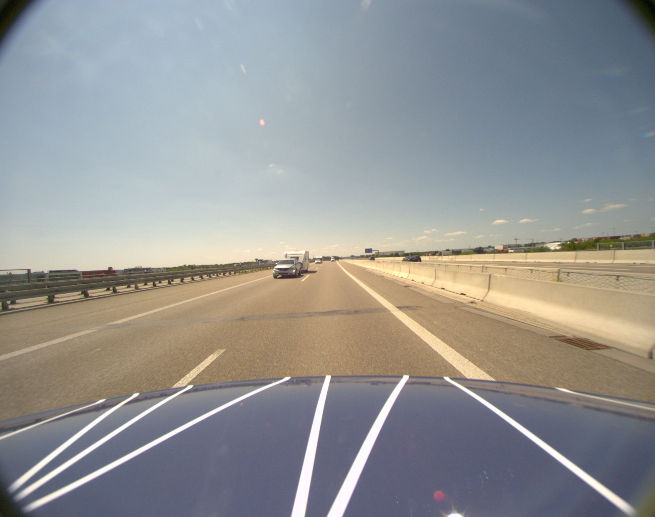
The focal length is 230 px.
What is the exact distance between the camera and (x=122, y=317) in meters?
7.31

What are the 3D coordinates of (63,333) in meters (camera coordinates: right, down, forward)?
(-6.62, 1.81, 5.73)

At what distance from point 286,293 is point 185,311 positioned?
4299mm

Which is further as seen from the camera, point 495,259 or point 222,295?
point 495,259

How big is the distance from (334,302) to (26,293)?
13.8 metres

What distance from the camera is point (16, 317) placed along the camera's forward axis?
25.2 ft

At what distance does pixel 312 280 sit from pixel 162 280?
9915 mm

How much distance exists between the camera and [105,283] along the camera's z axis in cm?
1367

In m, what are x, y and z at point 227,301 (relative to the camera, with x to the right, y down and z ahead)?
(-4.23, 1.67, 9.57)

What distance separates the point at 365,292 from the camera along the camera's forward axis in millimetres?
10903

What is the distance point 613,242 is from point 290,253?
92669mm

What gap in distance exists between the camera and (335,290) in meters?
11.6

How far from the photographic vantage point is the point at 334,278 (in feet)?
59.9

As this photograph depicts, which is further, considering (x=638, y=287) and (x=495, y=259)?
(x=495, y=259)

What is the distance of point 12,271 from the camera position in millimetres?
16997

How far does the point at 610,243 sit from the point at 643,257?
71.1 m

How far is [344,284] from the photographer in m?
14.4

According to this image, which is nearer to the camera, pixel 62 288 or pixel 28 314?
pixel 28 314

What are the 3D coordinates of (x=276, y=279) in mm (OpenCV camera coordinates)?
(-4359, 1504, 19008)

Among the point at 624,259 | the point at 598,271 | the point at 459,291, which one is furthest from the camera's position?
the point at 624,259

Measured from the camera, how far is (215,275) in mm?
25516

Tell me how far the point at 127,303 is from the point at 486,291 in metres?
13.6

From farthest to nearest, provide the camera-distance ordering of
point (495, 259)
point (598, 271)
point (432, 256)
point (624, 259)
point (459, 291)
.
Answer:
point (432, 256)
point (495, 259)
point (624, 259)
point (598, 271)
point (459, 291)
